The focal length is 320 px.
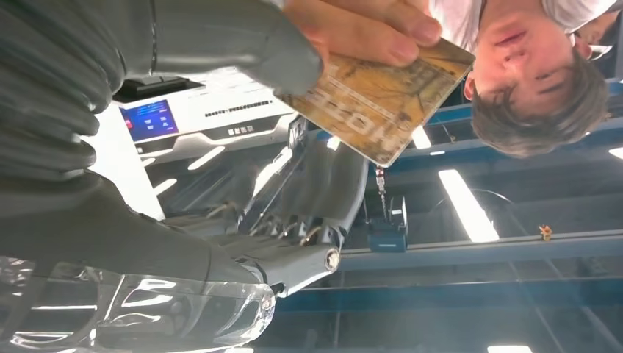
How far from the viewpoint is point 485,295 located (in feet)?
6.420

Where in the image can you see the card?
(383, 99)

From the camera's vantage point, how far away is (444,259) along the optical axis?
235.8 centimetres

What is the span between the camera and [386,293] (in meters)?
2.137

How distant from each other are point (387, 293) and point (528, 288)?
2.748ft

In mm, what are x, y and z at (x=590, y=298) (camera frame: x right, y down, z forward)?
(1592, 669, 1785)

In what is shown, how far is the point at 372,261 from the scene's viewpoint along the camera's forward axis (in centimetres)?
250.3

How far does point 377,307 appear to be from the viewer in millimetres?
2152

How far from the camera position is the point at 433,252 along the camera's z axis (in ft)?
7.764

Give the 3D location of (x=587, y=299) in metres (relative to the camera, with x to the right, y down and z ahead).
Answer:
(1.578, 0.678, 1.789)

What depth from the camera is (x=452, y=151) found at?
4.218 meters

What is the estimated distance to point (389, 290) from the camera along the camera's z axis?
6.989 ft

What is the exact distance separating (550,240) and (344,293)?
146.1 cm

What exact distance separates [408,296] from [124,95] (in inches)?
77.08
